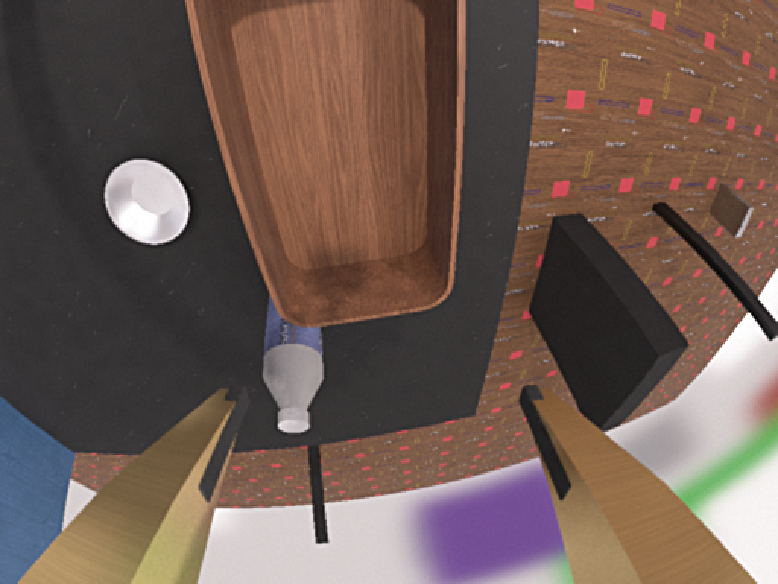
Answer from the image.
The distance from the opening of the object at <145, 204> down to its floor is 2 centimetres.
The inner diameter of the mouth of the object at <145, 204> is 9 centimetres.
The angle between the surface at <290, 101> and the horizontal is 0°.
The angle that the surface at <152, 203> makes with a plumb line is 90°.
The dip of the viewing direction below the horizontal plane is 45°.
